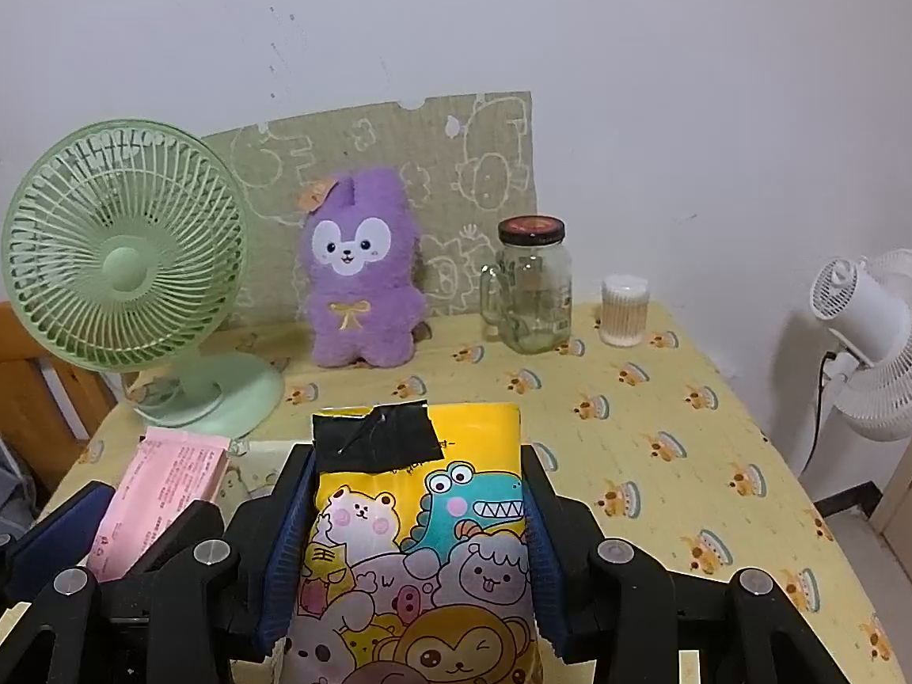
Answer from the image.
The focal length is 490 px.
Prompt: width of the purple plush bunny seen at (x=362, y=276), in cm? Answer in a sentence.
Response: Side to side, the width of the purple plush bunny seen at (x=362, y=276) is about 12.0 centimetres.

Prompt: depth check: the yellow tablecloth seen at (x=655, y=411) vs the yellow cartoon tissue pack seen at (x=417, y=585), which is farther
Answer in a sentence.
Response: Ranking the yellow tablecloth seen at (x=655, y=411) and the yellow cartoon tissue pack seen at (x=417, y=585) by depth, the farther comes out as the yellow tablecloth.

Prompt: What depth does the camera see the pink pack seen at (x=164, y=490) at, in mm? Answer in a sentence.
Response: From the viewpoint of this photo, the pink pack seen at (x=164, y=490) is 139 millimetres away.

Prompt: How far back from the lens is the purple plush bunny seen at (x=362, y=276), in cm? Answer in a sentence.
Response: From the viewpoint of this photo, the purple plush bunny seen at (x=362, y=276) is 51.5 centimetres away.

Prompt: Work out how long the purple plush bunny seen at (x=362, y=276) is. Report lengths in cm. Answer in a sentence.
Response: The true length of the purple plush bunny seen at (x=362, y=276), not its pixel size, is 22.3 centimetres.

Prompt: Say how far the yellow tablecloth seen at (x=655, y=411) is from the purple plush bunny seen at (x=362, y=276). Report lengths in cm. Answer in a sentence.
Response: As the crow flies, the yellow tablecloth seen at (x=655, y=411) to the purple plush bunny seen at (x=362, y=276) is 32.7 centimetres.

